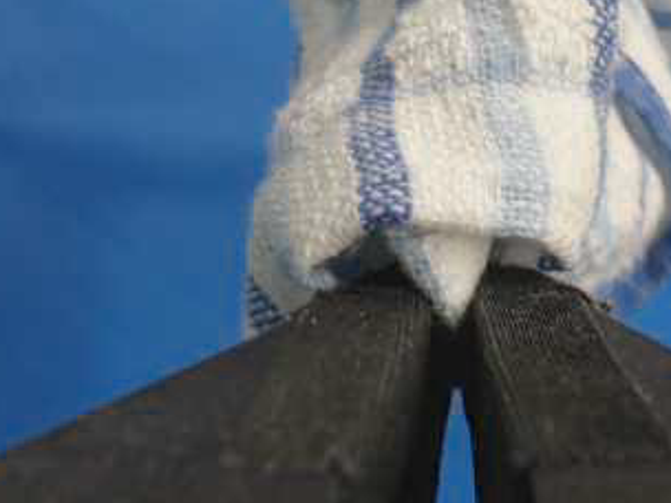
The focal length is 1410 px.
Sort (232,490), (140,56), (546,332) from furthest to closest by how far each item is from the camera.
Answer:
1. (140,56)
2. (546,332)
3. (232,490)

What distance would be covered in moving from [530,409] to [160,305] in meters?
0.341

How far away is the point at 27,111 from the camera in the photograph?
0.472m

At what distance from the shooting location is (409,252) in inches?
4.93

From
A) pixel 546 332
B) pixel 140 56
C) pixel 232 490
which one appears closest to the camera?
pixel 232 490

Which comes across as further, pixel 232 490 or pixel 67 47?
pixel 67 47

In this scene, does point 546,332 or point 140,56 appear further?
point 140,56

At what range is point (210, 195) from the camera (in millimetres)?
455

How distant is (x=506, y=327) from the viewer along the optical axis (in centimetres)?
12.5

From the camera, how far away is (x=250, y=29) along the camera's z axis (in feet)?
1.588

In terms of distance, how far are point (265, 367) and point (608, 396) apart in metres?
0.027

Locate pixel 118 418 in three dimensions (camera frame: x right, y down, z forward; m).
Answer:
(-0.016, 0.012, 0.103)

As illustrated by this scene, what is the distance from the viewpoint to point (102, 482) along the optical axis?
0.091m

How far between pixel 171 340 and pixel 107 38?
0.116 meters

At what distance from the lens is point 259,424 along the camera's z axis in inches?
3.97

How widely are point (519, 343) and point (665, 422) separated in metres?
0.023

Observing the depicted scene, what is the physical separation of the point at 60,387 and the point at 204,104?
0.350 ft

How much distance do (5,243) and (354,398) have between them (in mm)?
361

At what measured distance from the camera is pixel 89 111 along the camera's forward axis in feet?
1.546

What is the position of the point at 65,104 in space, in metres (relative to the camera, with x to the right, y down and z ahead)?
(-0.089, -0.049, 0.473)

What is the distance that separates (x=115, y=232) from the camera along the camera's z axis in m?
0.450

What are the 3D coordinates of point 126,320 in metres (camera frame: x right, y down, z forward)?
(-0.064, 0.021, 0.436)
